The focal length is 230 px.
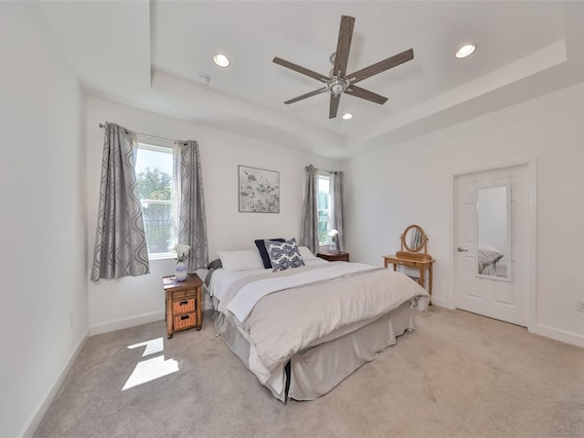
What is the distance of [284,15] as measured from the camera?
183cm

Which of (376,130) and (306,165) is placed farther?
(306,165)

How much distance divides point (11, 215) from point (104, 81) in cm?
180

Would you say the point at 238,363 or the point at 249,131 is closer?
the point at 238,363

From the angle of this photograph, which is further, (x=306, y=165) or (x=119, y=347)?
(x=306, y=165)

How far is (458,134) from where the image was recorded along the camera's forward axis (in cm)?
324

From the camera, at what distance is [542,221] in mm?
2532

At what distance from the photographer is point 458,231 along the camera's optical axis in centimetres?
335

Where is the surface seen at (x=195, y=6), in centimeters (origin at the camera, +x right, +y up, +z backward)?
(-73, 163, -176)

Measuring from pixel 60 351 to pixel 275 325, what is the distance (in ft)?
5.71

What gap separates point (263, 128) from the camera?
338 centimetres

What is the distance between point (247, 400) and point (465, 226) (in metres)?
3.51

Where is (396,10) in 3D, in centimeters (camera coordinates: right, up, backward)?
(82, 162, -175)

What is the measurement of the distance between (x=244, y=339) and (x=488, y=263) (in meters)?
3.30

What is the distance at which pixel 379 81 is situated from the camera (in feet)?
8.46

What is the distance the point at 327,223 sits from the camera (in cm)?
490

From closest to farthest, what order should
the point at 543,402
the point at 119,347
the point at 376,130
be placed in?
the point at 543,402, the point at 119,347, the point at 376,130

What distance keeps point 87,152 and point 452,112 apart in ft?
14.6

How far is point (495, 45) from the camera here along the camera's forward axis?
6.68ft

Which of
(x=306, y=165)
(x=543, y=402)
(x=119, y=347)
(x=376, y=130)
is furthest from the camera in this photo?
(x=306, y=165)

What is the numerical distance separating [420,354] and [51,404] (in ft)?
9.67

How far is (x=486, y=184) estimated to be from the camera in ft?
9.97

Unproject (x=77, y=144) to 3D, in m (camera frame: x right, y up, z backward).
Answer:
(-2.14, 0.75, -2.34)
